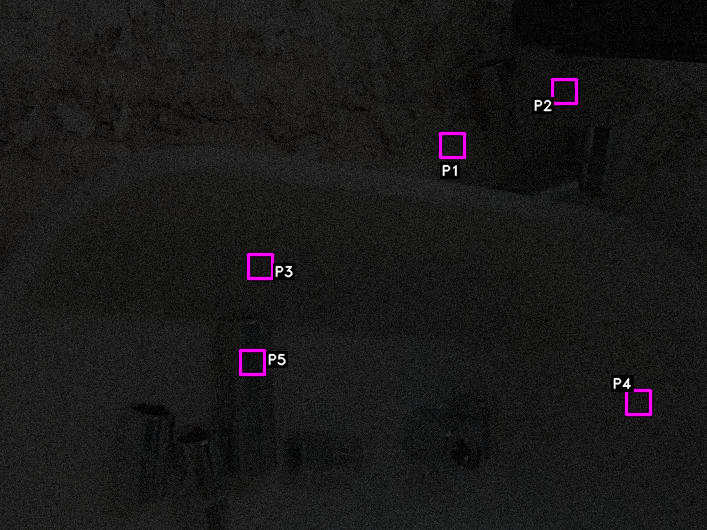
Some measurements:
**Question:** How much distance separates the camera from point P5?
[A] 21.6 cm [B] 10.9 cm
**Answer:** [A]

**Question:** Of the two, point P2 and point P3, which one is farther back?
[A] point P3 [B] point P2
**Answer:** [B]

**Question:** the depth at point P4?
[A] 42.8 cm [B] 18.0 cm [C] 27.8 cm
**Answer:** [C]

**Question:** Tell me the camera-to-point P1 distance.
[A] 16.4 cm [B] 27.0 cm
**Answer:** [B]

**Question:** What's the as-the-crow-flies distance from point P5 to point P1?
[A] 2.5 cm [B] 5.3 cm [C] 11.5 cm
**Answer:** [C]

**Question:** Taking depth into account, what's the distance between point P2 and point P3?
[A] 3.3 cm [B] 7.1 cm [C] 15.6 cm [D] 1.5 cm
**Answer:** [C]

